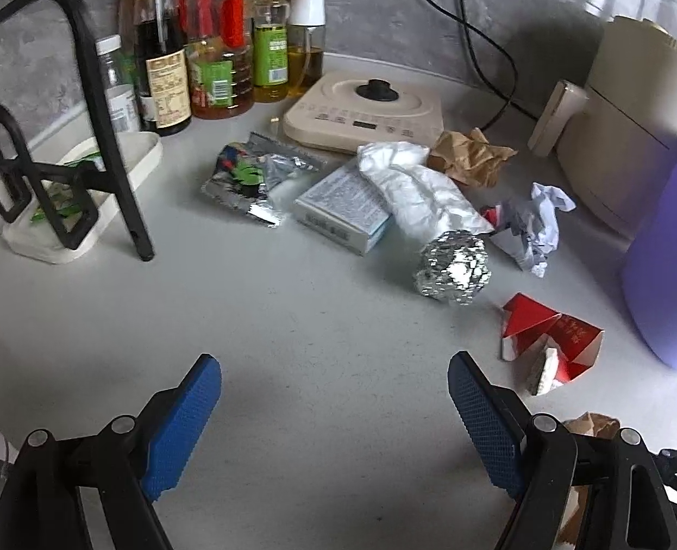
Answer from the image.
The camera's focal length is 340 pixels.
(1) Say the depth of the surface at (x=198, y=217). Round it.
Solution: 25 cm
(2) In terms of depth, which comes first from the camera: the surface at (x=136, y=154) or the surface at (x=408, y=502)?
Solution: the surface at (x=408, y=502)
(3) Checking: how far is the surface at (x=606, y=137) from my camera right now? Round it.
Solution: 27 cm
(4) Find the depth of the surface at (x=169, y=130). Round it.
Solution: 33 cm
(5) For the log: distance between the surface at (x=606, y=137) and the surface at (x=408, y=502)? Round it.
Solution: 41 cm
